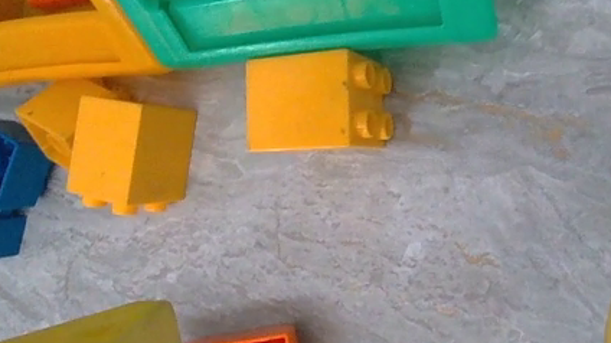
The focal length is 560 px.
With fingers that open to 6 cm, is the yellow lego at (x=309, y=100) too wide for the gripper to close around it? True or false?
false
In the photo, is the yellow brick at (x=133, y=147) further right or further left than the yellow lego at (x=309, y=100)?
left
